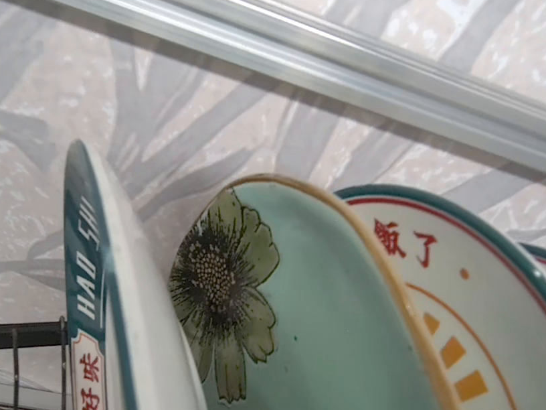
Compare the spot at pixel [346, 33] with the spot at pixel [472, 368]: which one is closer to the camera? The spot at pixel [472, 368]
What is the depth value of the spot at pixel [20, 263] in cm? 36.4 centimeters
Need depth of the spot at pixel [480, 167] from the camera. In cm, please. 36.3 centimeters
